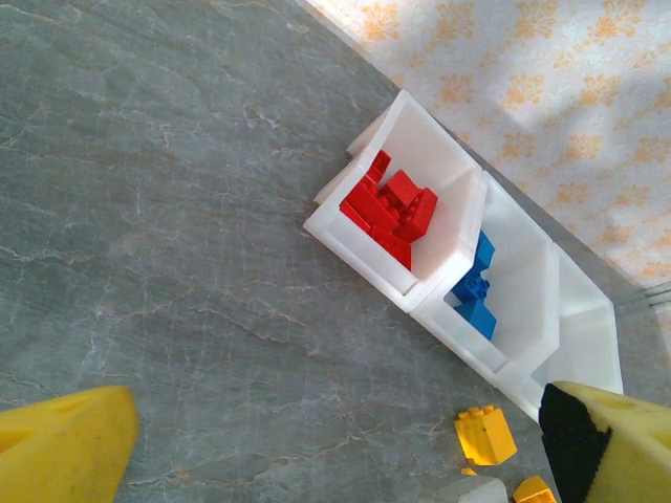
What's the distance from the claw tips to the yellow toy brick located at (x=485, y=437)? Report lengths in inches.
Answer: 12.3 in
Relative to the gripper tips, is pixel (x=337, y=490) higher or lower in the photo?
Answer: lower
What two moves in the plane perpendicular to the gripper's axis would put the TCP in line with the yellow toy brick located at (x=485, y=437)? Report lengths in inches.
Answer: right 5.1 in, down 8.8 in
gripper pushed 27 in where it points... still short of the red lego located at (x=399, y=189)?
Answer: no
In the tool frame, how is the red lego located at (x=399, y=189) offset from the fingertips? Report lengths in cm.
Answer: right 6.3 cm, down 5.1 cm, forward 33.1 cm
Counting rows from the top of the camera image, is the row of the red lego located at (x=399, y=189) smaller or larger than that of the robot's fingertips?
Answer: smaller
